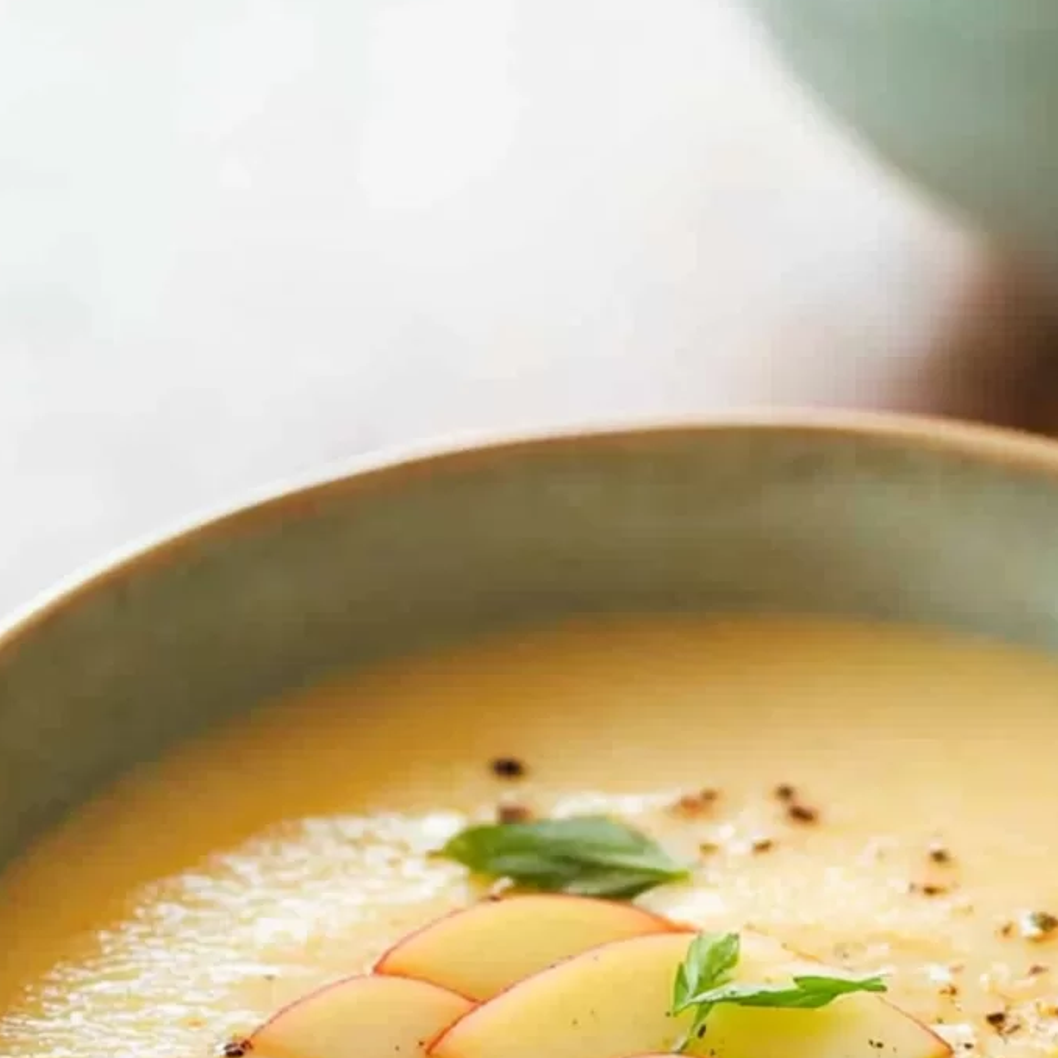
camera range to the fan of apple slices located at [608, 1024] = 47.8 cm
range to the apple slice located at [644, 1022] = 48.0 cm
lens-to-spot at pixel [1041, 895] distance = 50.9 cm
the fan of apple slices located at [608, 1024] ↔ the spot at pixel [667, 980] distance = 0.8 cm
